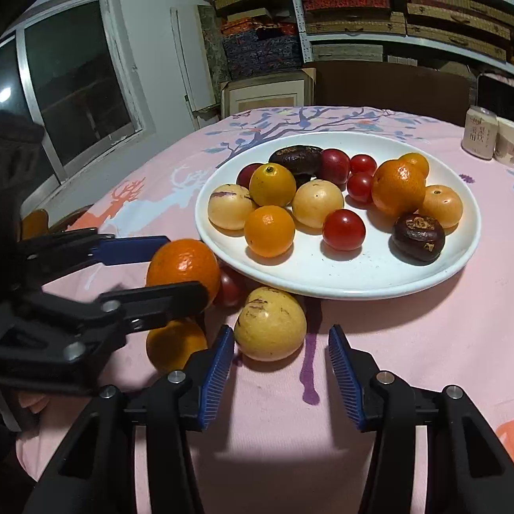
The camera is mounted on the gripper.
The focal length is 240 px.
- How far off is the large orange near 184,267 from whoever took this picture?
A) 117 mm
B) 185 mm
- A)
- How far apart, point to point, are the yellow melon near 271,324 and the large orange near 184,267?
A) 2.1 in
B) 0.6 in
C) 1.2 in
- A)
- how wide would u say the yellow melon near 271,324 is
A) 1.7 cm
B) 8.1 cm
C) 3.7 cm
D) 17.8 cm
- C)
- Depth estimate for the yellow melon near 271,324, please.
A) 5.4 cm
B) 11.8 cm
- B)
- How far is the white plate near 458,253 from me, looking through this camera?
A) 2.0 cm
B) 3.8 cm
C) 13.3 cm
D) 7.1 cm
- C)
